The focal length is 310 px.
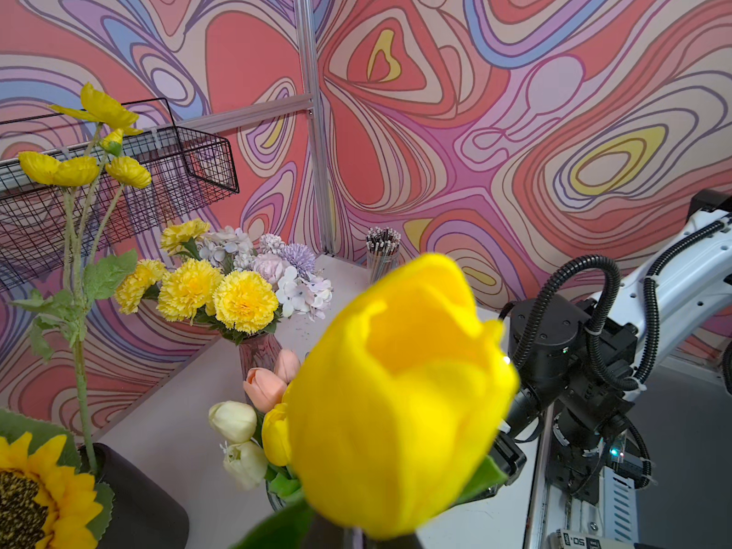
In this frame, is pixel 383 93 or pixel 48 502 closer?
pixel 48 502

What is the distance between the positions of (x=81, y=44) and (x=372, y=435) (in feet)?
2.245

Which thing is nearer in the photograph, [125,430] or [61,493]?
[61,493]

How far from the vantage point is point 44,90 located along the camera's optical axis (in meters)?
0.429

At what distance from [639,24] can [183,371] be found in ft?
3.417

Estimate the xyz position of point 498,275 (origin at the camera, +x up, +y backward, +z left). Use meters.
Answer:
(-0.002, -0.834, -0.350)

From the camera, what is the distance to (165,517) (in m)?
0.410

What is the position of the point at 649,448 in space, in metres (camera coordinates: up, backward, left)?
(-0.278, -0.547, -0.481)

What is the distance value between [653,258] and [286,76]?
2.662ft

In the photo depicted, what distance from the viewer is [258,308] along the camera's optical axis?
0.357 meters

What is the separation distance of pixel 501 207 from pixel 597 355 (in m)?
0.483

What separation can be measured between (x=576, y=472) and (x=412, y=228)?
0.611m

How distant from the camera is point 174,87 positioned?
1.880 feet

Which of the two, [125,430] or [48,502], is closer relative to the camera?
[48,502]

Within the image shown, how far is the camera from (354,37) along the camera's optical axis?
0.720m

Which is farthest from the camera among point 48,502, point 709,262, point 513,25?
point 513,25

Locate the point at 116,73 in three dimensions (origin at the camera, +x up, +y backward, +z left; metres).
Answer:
(0.316, -0.494, 0.419)

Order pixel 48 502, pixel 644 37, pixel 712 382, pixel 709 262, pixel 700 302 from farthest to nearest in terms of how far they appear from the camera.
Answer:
1. pixel 712 382
2. pixel 644 37
3. pixel 700 302
4. pixel 709 262
5. pixel 48 502

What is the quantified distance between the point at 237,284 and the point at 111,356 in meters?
0.452

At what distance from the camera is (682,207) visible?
57.5cm

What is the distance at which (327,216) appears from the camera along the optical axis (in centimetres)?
104.5

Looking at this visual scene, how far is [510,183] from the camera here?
70.2cm

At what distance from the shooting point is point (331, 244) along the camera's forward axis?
1.096 meters
